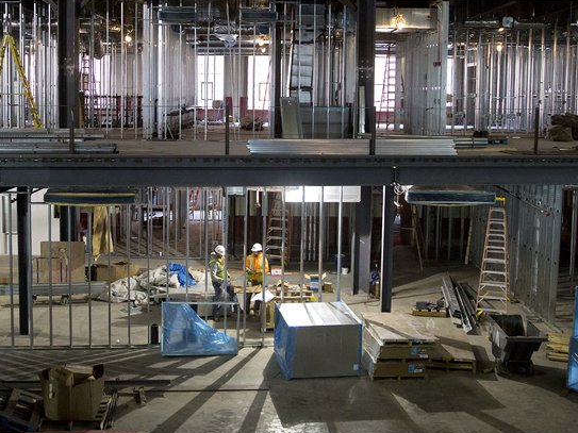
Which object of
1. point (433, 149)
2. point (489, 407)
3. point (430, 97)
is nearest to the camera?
point (489, 407)

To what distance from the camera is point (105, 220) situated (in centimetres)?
2014

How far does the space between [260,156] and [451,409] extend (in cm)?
491

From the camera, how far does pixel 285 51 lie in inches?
1005

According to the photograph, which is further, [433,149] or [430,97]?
[430,97]

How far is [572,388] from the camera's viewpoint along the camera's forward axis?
46.5ft

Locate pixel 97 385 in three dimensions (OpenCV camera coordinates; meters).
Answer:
(-2.54, 2.24, 12.27)

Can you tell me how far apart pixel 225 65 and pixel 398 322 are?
10.2 metres

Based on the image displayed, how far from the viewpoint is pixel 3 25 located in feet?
74.5

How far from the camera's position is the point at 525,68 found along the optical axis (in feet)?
89.7

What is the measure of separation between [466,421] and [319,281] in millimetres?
5163

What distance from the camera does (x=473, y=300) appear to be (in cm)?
1985

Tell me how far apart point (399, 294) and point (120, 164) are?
28.2 feet

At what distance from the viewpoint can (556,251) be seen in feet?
59.6

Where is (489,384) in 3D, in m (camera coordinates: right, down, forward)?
(3.10, 2.61, 14.47)

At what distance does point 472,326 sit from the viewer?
1773cm

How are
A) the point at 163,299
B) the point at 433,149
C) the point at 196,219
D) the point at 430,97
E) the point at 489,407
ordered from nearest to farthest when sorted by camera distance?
the point at 489,407, the point at 433,149, the point at 163,299, the point at 430,97, the point at 196,219

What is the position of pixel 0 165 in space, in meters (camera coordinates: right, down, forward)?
(-4.51, -0.80, 14.53)

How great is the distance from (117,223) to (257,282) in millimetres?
9617

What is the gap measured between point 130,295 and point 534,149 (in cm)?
780

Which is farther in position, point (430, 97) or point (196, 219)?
point (196, 219)

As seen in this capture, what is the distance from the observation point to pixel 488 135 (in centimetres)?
2216

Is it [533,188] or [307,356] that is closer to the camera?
[307,356]
